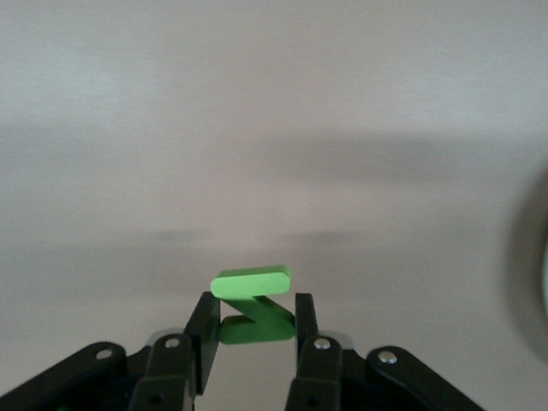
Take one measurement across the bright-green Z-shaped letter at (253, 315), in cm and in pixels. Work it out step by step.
Actual size ≈ 3.0 cm
Edges: (249, 269), (256, 343)
Size in pixels = √((256 − 249)² + (343 − 269)²) = 74 px
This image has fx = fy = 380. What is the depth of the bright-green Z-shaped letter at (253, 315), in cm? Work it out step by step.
Depth = focal length × actual size / size in pixels = 380 × 3.0 / 74 = 15.4 cm
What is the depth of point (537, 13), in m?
0.23
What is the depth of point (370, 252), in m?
0.25
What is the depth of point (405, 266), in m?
0.25
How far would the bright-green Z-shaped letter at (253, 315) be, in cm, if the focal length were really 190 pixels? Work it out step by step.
Depth = focal length × actual size / size in pixels = 190 × 3.0 / 74 = 7.7 cm
